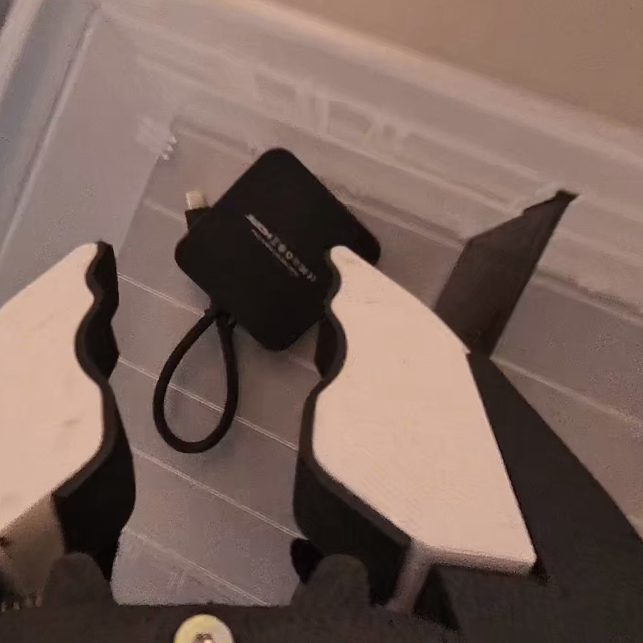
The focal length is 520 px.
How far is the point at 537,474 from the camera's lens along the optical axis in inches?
3.13

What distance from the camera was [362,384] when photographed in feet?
0.291

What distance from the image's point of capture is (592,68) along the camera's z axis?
216mm

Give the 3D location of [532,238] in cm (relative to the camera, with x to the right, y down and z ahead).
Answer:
(5.3, -2.4, 15.1)

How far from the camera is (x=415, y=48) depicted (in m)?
0.213

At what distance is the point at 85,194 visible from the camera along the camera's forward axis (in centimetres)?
17.6

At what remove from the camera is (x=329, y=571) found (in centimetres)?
6.3

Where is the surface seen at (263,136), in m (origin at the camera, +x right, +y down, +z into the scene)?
(-0.024, -0.072, 0.194)

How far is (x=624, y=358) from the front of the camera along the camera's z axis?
8.93 inches

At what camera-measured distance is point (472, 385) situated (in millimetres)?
92

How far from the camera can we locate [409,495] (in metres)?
0.073
